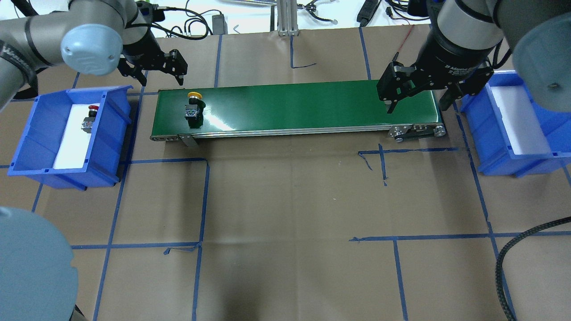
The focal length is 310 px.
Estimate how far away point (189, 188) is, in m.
0.86
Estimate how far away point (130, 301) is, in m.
0.75
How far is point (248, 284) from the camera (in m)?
0.75
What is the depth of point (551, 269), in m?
0.73
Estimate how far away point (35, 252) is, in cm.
24.2
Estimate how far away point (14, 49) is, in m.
0.44
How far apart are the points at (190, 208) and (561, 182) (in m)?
0.98
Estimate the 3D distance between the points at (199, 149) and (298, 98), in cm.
32.2
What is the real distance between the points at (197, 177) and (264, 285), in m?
0.34
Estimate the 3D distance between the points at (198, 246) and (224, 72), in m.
0.56
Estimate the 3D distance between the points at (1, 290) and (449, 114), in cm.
99.3
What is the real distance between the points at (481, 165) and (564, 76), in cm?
70.0
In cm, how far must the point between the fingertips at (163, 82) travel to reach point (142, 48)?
15.6
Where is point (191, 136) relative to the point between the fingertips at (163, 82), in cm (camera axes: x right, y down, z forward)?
3.5, 12.6, 10.8
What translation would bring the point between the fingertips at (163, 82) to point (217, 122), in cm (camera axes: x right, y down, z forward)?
11.1, 8.8, 9.9
